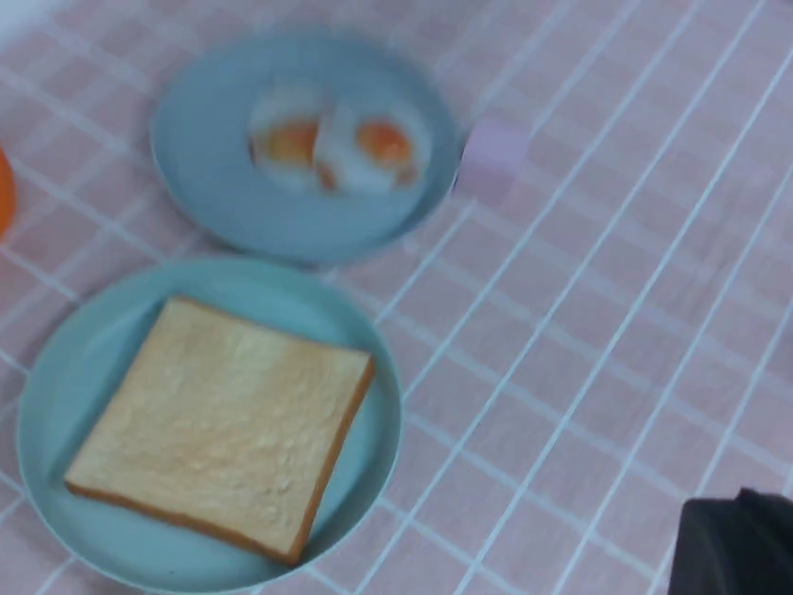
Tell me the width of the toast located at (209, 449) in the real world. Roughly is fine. 11cm
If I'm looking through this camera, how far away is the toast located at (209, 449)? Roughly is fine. 41cm
